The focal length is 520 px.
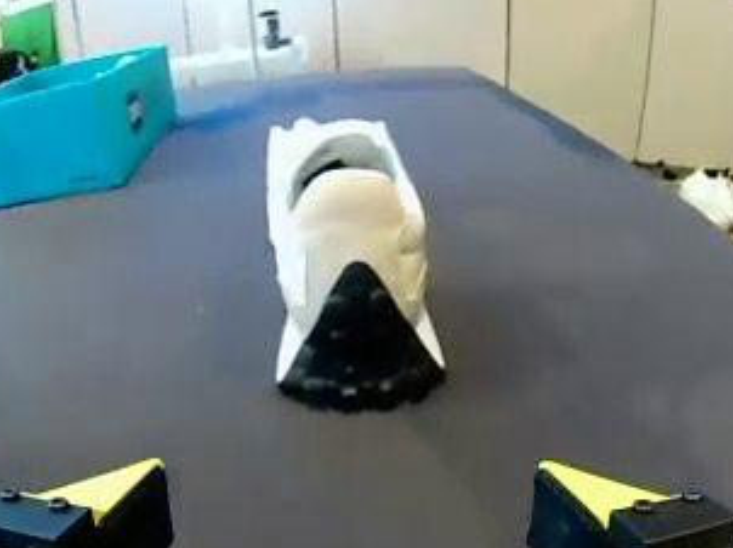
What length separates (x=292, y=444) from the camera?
0.249m

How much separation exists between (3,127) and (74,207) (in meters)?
0.148

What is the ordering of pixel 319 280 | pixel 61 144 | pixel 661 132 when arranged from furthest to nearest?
pixel 661 132
pixel 61 144
pixel 319 280

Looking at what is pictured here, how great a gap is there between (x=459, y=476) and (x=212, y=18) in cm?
254.6

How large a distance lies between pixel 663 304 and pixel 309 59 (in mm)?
2288

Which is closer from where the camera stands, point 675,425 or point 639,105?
point 675,425

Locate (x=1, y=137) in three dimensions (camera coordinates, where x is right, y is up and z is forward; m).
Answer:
(-0.453, 0.172, 0.504)

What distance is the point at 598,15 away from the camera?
2.100 m

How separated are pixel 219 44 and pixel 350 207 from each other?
246.2 cm

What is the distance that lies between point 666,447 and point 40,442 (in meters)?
0.347

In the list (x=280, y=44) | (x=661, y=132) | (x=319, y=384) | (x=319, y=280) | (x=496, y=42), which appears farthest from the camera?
(x=661, y=132)

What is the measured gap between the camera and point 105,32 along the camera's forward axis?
7.317 feet

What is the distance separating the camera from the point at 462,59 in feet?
7.390

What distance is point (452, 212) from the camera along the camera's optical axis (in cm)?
47.3

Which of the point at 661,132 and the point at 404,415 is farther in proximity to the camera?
the point at 661,132

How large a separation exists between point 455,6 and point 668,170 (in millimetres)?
1523

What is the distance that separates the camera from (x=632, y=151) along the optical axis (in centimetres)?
248.9

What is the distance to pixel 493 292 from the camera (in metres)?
0.360

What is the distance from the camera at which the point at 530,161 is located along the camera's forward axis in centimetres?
59.3

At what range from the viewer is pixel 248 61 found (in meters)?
1.942

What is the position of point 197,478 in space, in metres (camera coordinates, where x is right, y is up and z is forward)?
(-0.082, -0.101, 0.229)

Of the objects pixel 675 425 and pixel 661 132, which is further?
pixel 661 132

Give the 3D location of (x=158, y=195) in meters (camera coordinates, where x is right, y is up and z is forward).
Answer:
(-0.235, 0.090, 0.544)
